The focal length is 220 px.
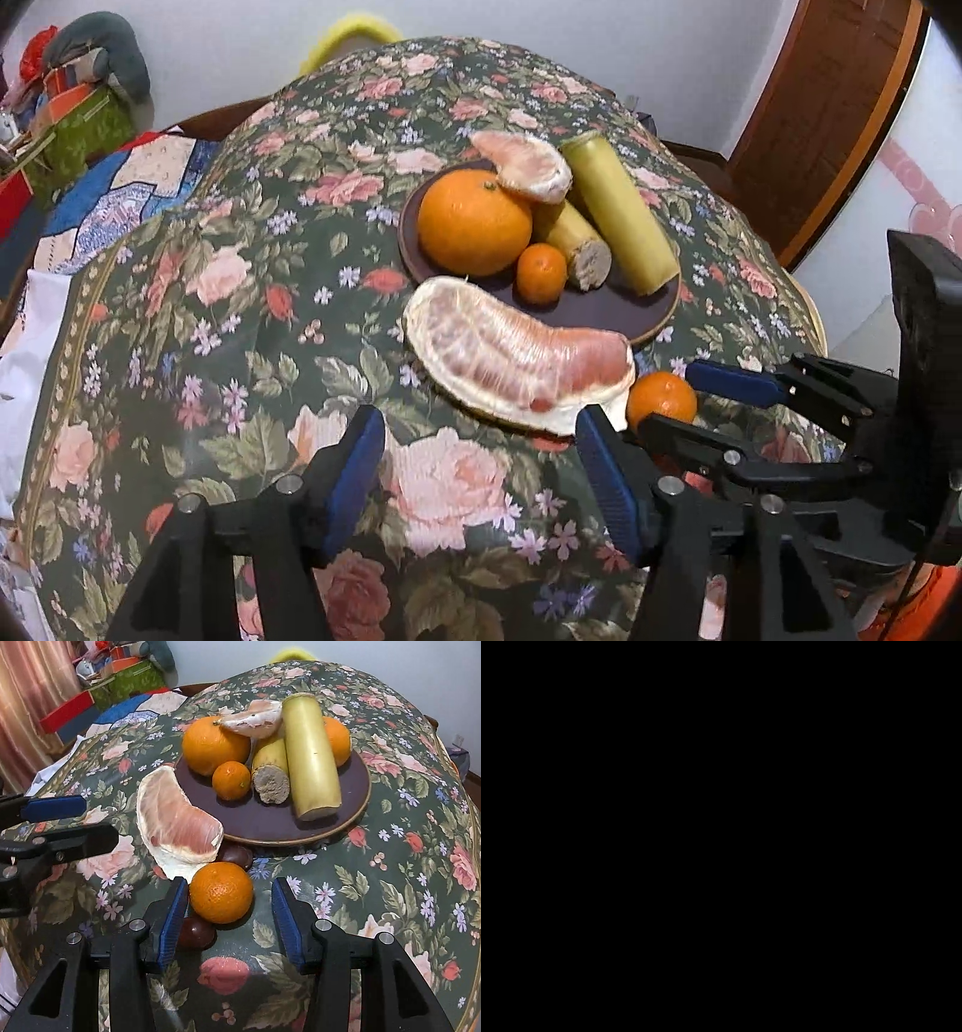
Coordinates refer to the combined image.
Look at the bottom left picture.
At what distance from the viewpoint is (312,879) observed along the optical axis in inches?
5.49

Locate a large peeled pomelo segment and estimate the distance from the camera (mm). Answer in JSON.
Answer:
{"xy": [178, 822], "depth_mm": 150}

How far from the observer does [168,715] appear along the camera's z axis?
30.0 cm

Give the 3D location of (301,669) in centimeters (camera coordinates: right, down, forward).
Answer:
(15.8, -41.3, 41.7)

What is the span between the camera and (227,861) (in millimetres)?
146

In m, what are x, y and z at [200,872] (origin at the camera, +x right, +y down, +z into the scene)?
(-0.022, 0.020, 0.120)

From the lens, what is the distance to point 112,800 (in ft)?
0.681

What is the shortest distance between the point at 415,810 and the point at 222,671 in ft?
5.103

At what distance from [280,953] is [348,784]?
15.7cm

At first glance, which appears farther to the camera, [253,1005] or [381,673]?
[381,673]

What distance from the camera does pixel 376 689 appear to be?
37.2 cm

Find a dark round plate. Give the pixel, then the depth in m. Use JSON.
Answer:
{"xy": [359, 783], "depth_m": 0.177}

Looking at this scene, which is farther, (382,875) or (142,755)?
(142,755)

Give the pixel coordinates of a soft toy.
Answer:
[159, 643]

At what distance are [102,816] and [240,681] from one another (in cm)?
51.9

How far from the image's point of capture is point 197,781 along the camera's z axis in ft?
0.690

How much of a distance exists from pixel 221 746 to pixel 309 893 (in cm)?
13.6

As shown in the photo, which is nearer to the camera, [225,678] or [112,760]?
[112,760]

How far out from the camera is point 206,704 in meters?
0.332

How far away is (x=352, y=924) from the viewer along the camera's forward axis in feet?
0.385

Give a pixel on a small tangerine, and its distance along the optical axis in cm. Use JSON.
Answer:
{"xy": [232, 780], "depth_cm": 17.3}
